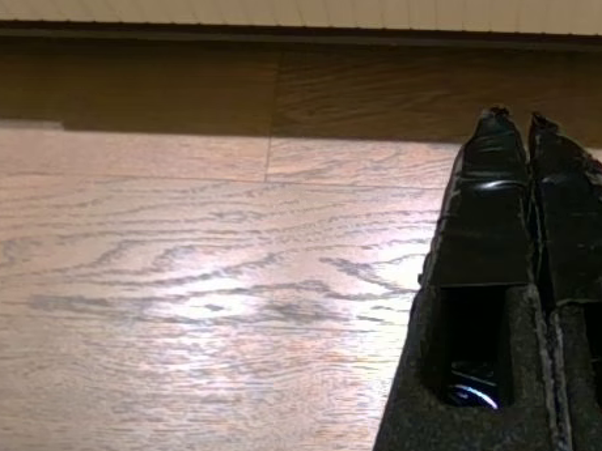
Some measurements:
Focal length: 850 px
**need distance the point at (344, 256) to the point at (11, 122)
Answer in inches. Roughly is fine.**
13

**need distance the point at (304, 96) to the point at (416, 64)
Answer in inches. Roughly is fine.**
4

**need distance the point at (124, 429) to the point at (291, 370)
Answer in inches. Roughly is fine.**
6

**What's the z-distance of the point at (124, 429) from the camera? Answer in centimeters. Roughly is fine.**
72

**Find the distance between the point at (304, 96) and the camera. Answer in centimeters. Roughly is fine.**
79

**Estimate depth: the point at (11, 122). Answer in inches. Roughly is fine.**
33

